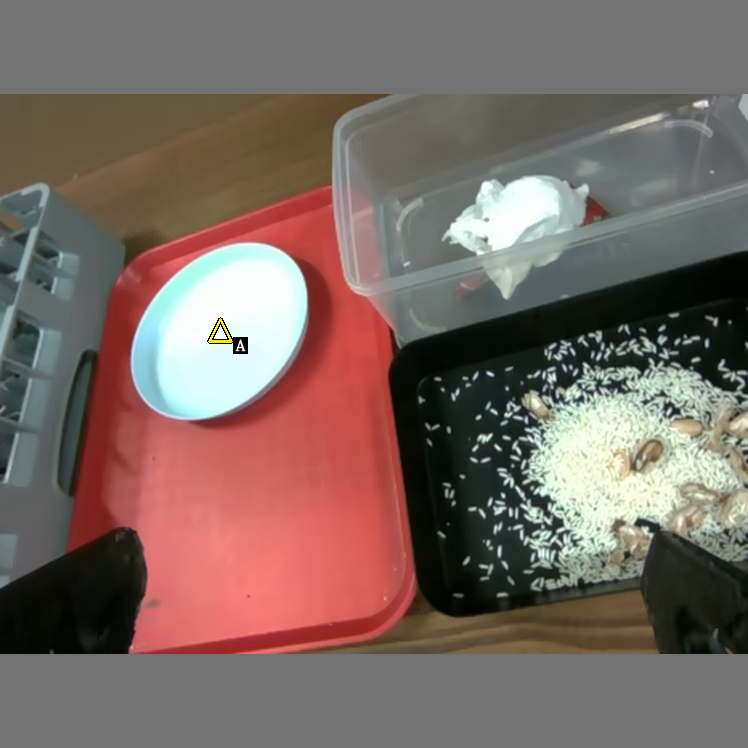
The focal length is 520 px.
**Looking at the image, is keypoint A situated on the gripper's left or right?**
Left.

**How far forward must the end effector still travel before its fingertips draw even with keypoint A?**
Approximately 39.2 cm.

